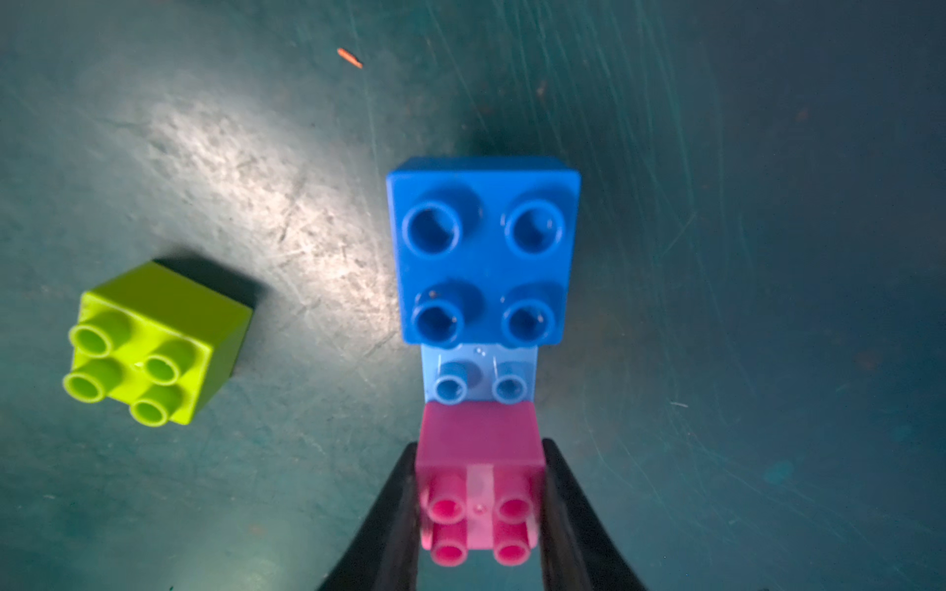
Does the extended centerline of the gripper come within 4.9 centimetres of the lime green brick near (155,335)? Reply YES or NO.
NO
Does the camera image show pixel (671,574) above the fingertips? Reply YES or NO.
NO
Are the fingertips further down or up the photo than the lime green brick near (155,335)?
down
